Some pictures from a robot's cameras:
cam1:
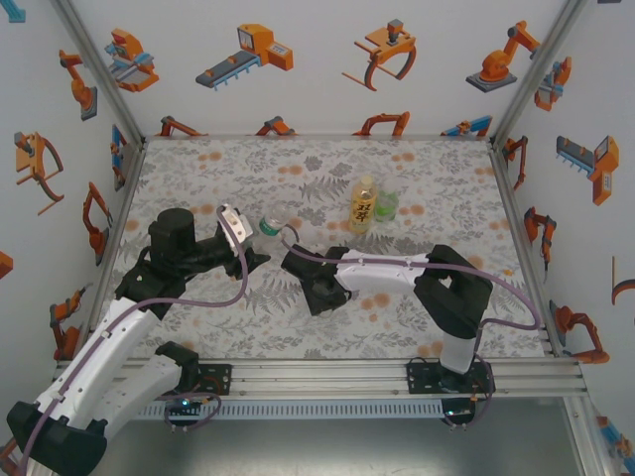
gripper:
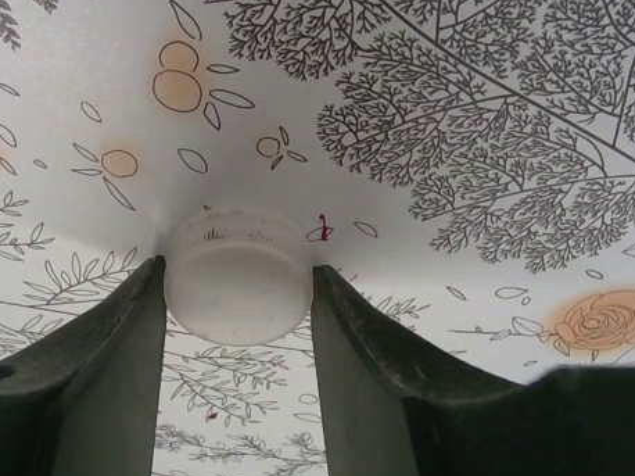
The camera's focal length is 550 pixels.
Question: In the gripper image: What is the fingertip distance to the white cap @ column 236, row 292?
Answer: I'd put it at 11 millimetres.

